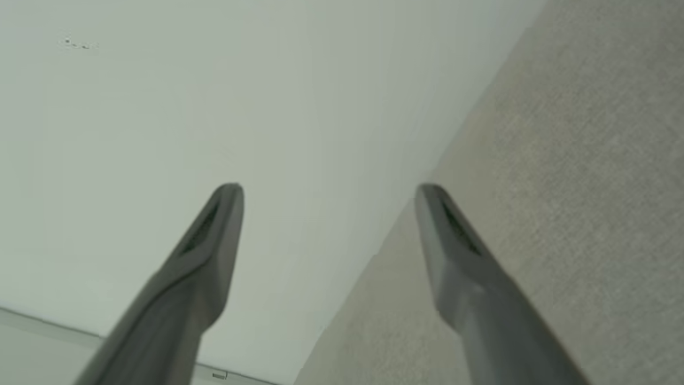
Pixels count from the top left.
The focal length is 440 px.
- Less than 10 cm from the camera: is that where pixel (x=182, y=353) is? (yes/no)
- Yes.
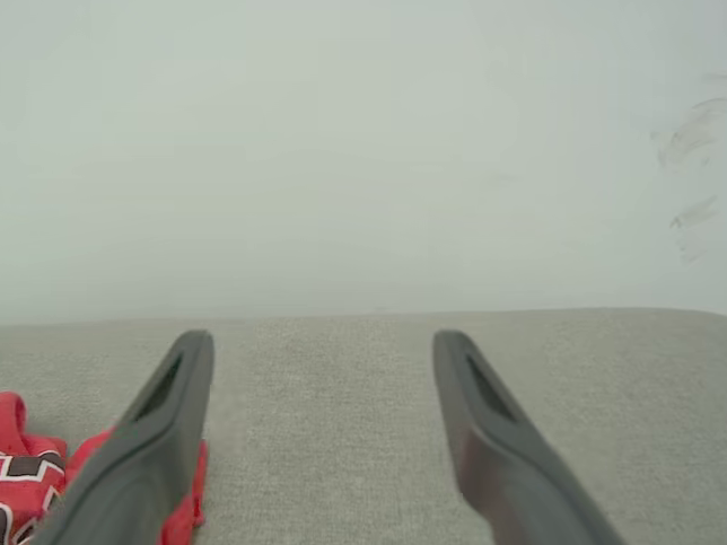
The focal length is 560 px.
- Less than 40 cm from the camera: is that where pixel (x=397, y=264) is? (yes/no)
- No.
